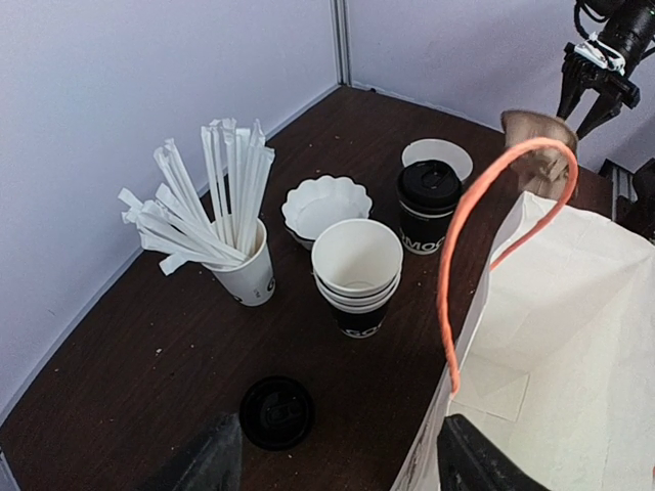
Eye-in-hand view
Q: Need the farther of the point at x=313, y=204 and the loose black lid from the camera. If something is missing from the image, reply 'missing'.
A: The point at x=313, y=204.
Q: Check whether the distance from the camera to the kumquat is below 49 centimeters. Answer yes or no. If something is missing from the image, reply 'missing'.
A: missing
